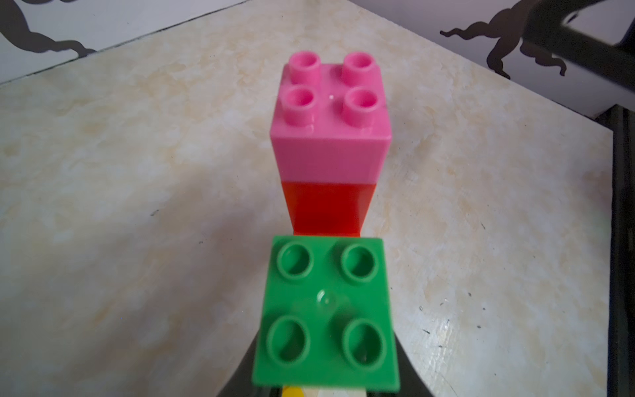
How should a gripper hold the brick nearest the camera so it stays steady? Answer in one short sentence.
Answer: Grip it firmly by two opposite flat sides, keeping it level and leaving the studs on top clear.
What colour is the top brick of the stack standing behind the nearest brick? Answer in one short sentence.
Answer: The top brick of that stack is pink.
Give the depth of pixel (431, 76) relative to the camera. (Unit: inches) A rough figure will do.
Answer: 16in
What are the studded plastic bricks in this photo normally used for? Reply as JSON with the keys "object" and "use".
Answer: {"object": "studded plastic bricks", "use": "building toy structures by stacking and clicking them together"}
